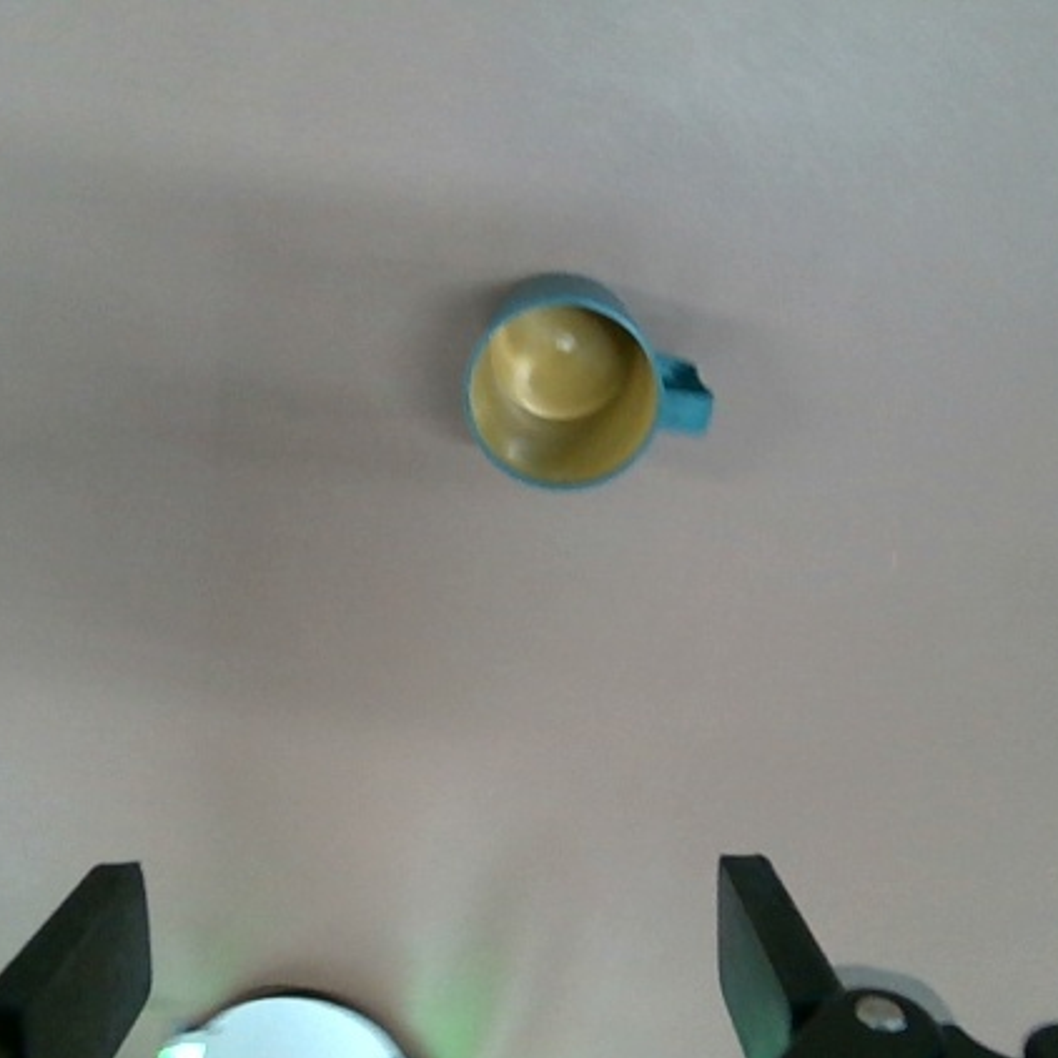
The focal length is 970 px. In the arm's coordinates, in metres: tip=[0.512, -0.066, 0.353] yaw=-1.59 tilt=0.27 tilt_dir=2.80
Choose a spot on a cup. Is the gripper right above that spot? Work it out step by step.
Cup: at (572, 392)
Going straight down, the gripper lands at: (528, 391)
Error right in the image ≈ 0.022 m
Error up in the image ≈ 0.000 m
Image right, in the arm's axes = (cos(yaw), sin(yaw)) = (cos(-1.59), sin(-1.59)) = (-0.019, -1.000)
Image up, in the arm's axes = (-sin(yaw), cos(yaw)) = (1.000, -0.019)
Move = error right · image right + error up · image up = 0.022 · (-0.019, -1.000) + 0.000 · (1.000, -0.019) = (0.000, -0.022) m
New position = tip + move = (0.512, -0.066) + (0.000, -0.022) = (0.512, -0.088) m
Length of the move = √(0.000² + (-0.022)²) = 0.022 m
Lined up (within 0.02 m)? 0.022 ≥ 0.02, so no
